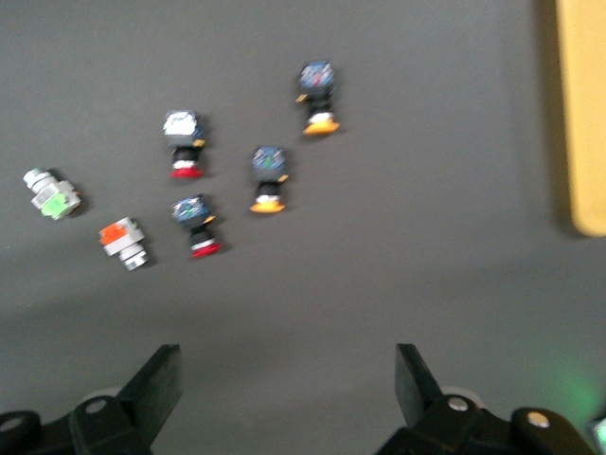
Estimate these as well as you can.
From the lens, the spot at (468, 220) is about 18.9 in away.
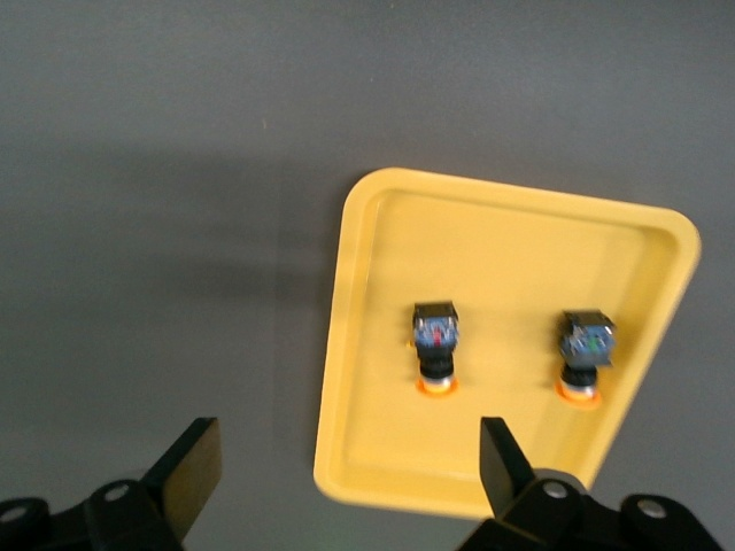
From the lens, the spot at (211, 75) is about 12.3 in away.
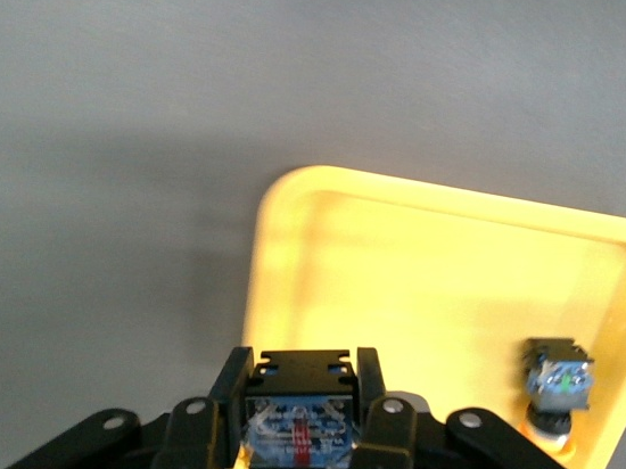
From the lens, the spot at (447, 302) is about 11.9 in away.
